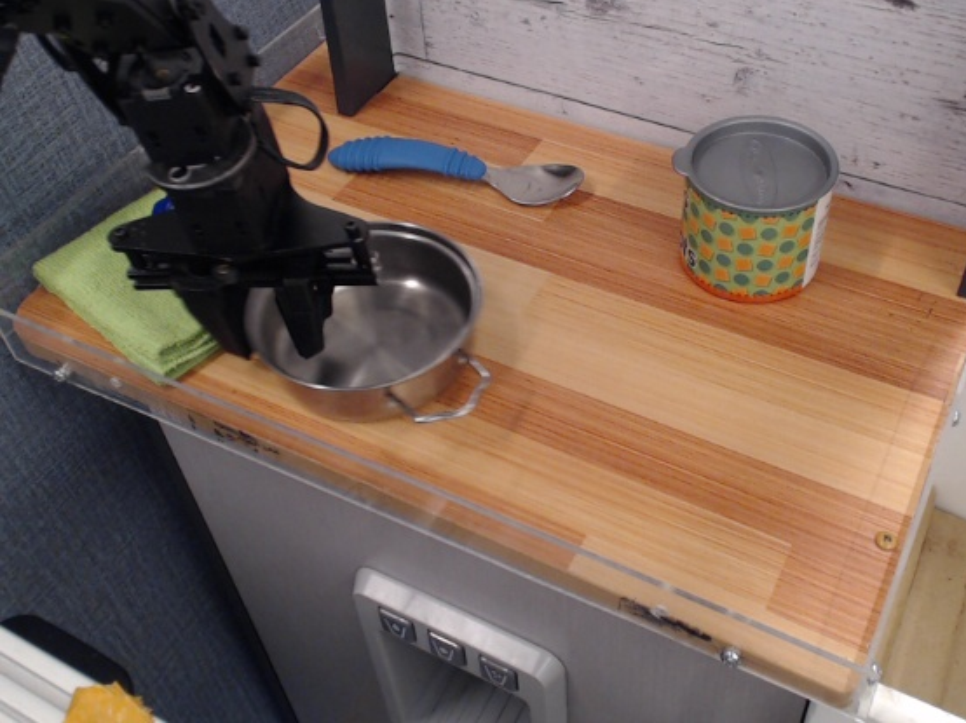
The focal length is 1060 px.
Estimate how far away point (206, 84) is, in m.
0.357
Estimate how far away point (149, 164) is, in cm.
37.8
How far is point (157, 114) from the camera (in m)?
0.355
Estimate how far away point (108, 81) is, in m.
0.358
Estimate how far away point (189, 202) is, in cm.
38.8
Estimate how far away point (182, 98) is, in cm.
35.1
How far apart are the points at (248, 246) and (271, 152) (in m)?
0.039
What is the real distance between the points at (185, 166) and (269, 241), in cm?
4.8
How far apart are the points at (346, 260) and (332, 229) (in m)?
0.018
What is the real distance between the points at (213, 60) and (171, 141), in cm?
3.8
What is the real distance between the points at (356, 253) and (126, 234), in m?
0.092
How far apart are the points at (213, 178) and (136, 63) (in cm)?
4.5
